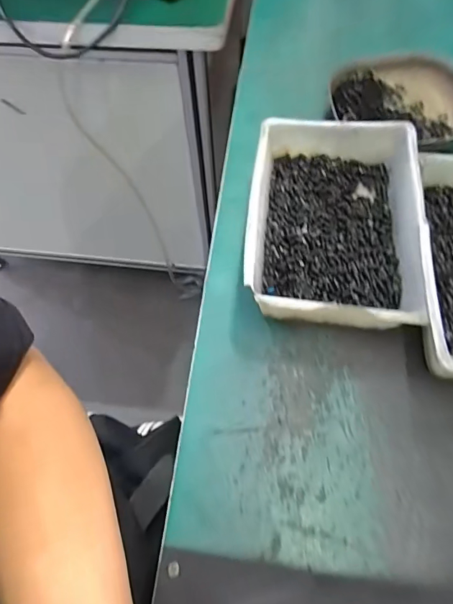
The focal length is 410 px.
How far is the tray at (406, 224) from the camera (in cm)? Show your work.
Opposite edges: (334, 122), (336, 325)
Actual size ≈ 18.0 cm
Size in the image = √((336 - 334)² + (325 - 122)²) = 203 px
Depth = focal length · actual size / size in the image = 410 · 18.0 / 203 = 36.4 cm
